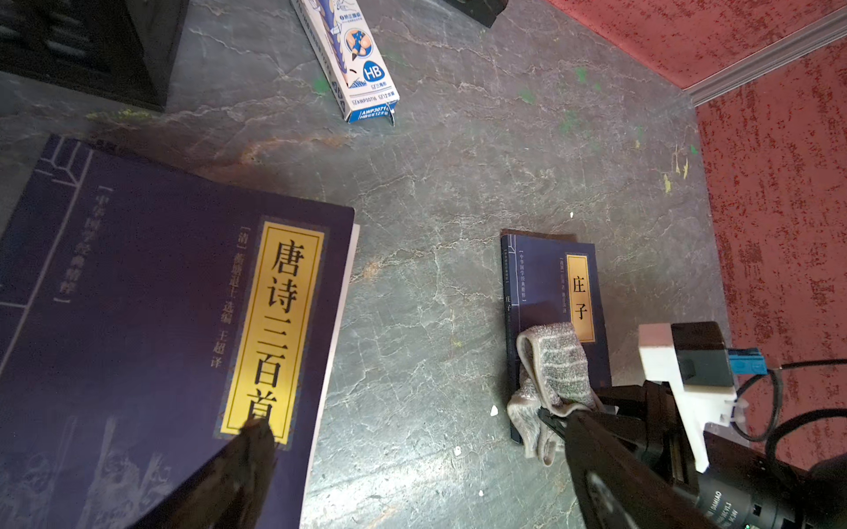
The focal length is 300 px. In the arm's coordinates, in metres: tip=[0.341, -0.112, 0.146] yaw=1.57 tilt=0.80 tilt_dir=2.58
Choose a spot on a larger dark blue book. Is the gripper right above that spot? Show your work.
Larger dark blue book: pixel (174, 281)
Where the gripper would land: (328, 371)
Gap right in the image ≈ -0.082 m
Gap up in the image ≈ 0.050 m
Image right, in the arm's axes = (cos(yaw), sin(yaw)) = (cos(1.57), sin(1.57)) = (0.001, 1.000)
Image up, in the arm's axes = (-sin(yaw), cos(yaw)) = (-1.000, 0.001)
Move = gap right × image right + gap up × image up = -0.082 × (0.001, 1.000) + 0.050 × (-1.000, 0.001) = (-0.050, -0.082) m
Target = tip + move = (0.341, -0.112) + (-0.050, -0.082) = (0.291, -0.194) m
Length of the move = √((-0.050)² + (-0.082)²) = 0.096 m
Lined up (within 0.02 m)? 0.096 ≥ 0.02, so no
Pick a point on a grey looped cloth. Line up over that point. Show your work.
Grey looped cloth: pixel (554, 364)
Where the gripper would land: (328, 371)
Gap right in the image ≈ 0.189 m
Gap up in the image ≈ -0.003 m
Image right, in the arm's axes = (cos(yaw), sin(yaw)) = (cos(1.57), sin(1.57)) = (0.001, 1.000)
Image up, in the arm's axes = (-sin(yaw), cos(yaw)) = (-1.000, 0.001)
Move = gap right × image right + gap up × image up = 0.189 × (0.001, 1.000) + (-0.003) × (-1.000, 0.001) = (0.003, 0.189) m
Target = tip + move = (0.341, -0.112) + (0.003, 0.189) = (0.344, 0.077) m
Length of the move = √(0.003² + 0.189²) = 0.189 m
Lined up before the move (within 0.02 m)? 0.189 ≥ 0.02, so no
